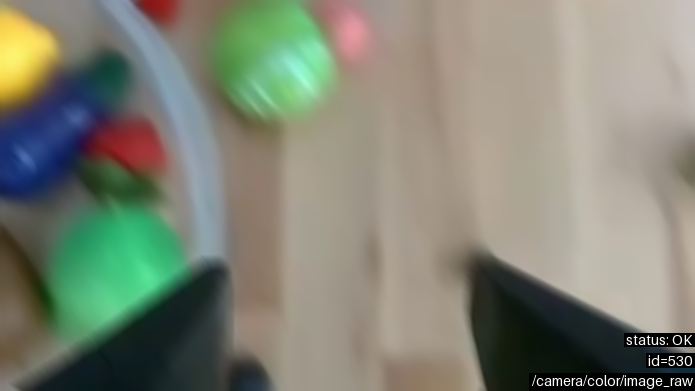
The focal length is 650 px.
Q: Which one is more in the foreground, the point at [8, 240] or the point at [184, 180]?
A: The point at [8, 240] is nearer the lens.
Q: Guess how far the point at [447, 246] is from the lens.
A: 29.2 centimetres or so.
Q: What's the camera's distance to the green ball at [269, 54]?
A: Estimated at 25.1 centimetres.
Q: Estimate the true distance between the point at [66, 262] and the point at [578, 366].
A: Roughly 19.7 centimetres.
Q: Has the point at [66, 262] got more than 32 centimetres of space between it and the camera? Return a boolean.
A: False
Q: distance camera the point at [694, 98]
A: That's 32.2 centimetres.
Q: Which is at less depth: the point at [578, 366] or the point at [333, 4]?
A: The point at [578, 366] is the nearer one.
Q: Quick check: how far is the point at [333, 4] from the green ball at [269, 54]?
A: About 5.1 centimetres.
